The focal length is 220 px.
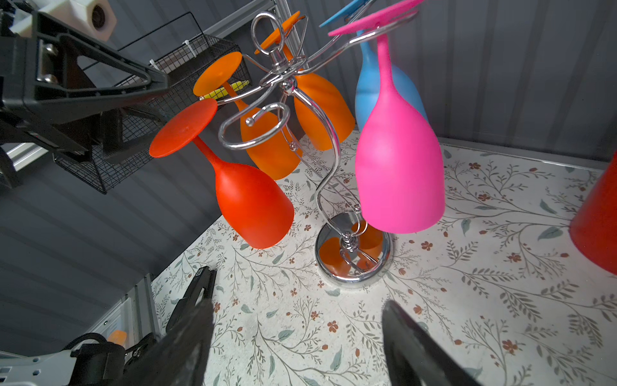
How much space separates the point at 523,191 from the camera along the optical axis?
359 millimetres

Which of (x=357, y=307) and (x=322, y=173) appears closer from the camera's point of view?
(x=357, y=307)

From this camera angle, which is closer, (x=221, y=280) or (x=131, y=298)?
(x=221, y=280)

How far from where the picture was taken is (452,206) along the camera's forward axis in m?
0.39

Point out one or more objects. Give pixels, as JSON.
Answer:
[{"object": "red cup", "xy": [598, 220]}, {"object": "wine glass rack", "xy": [373, 257]}]

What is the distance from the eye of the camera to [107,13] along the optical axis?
0.701ft

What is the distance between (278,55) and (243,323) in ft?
1.39

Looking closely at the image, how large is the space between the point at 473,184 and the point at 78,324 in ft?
3.21

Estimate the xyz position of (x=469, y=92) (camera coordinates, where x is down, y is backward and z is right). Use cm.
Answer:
(-18.1, -43.4, 34.6)

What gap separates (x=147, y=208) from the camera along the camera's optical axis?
58.5 cm

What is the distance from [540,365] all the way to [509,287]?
79mm

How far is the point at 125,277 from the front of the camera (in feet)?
1.97

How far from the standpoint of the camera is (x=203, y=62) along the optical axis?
550mm

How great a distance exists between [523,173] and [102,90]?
1.910 ft

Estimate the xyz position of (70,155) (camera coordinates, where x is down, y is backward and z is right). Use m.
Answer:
(-0.027, -0.193, -0.203)

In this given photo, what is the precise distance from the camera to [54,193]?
0.47m

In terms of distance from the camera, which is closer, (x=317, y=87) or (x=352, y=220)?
(x=317, y=87)

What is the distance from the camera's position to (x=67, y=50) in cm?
15.3
